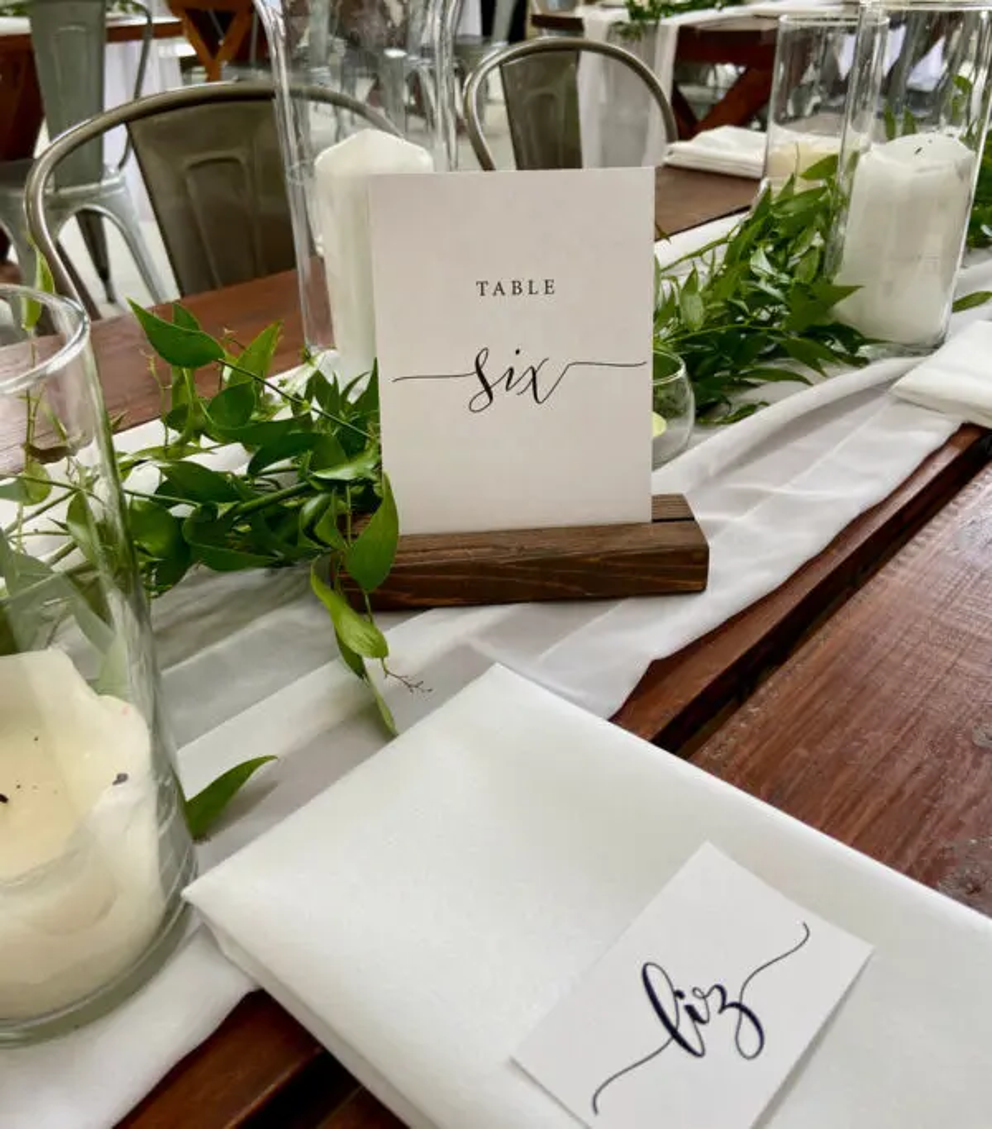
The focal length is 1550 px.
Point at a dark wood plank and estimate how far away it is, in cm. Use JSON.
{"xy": [548, 564], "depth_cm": 79.4}
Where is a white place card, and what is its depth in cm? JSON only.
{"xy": [515, 347], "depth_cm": 77.3}
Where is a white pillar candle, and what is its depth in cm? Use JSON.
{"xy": [354, 235], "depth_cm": 89.3}
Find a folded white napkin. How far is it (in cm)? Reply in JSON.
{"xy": [721, 152], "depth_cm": 157.5}
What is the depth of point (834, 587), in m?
0.84
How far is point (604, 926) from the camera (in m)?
0.63
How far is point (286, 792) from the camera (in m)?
0.71
